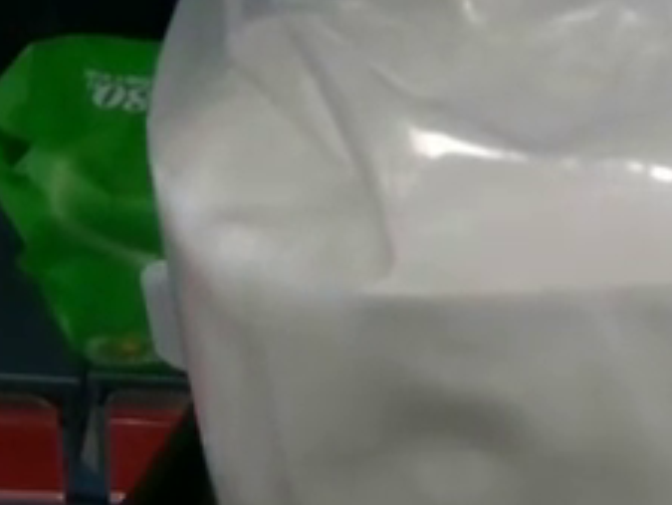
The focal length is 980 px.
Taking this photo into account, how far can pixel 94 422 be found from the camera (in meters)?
0.36

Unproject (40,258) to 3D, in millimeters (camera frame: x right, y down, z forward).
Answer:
(-81, 3, 295)

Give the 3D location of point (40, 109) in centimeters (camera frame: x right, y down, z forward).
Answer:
(-7.9, -3.8, 29.2)

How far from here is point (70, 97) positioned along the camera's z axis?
0.29 metres

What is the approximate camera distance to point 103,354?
339 millimetres

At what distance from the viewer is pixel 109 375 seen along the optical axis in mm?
350

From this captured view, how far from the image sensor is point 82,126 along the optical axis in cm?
28.7

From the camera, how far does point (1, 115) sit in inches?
11.60

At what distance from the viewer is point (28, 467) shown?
0.36 meters

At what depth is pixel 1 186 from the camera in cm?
28.2

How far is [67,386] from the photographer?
0.36 meters
